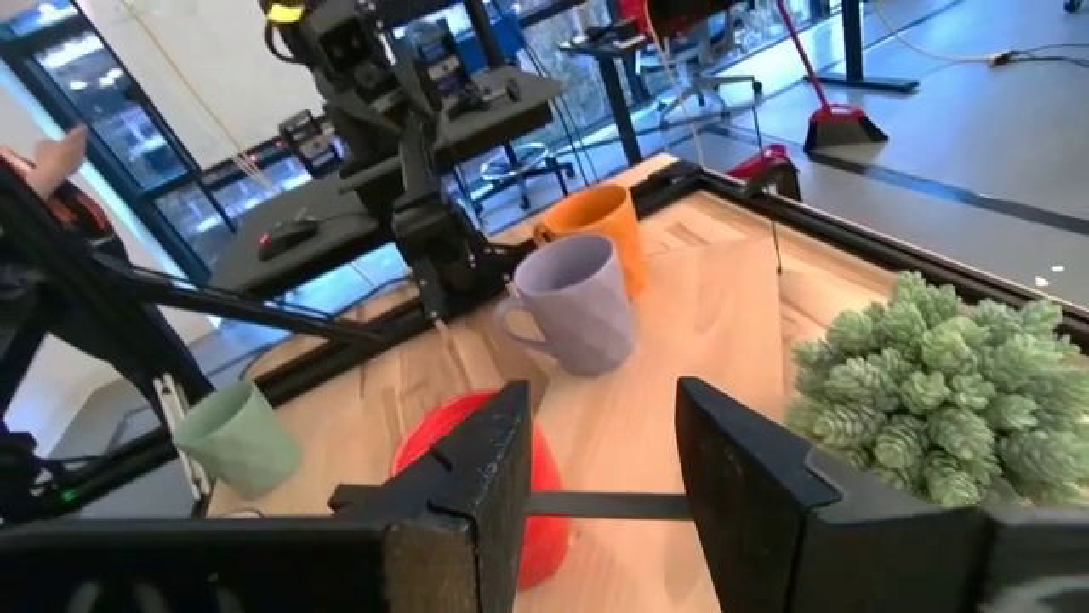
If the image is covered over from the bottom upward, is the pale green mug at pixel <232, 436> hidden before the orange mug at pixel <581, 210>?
yes

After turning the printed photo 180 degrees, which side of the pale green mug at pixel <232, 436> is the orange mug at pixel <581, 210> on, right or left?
left

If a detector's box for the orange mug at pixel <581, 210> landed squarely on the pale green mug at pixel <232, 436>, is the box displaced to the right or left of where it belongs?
left

